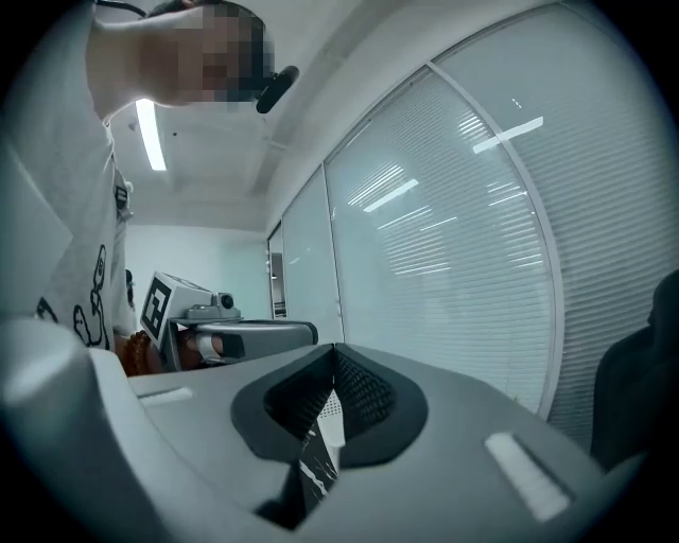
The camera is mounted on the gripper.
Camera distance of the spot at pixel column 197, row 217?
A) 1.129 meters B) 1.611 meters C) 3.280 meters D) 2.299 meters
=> D) 2.299 meters
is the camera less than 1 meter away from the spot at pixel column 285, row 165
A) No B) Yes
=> A) No
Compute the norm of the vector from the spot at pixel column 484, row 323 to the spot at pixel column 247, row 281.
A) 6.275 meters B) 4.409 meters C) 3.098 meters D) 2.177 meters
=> C) 3.098 meters
